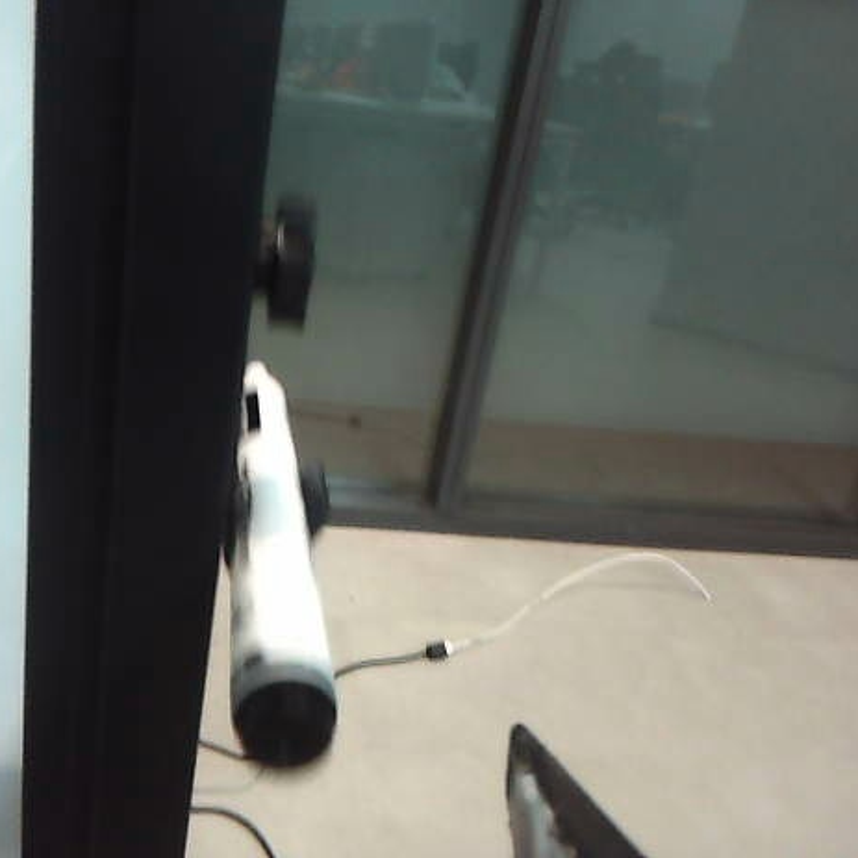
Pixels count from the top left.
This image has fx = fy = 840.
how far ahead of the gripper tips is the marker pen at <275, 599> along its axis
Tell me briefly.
The gripper's remaining advance to be level with the marker pen at <275, 599> is 3.5 centimeters.
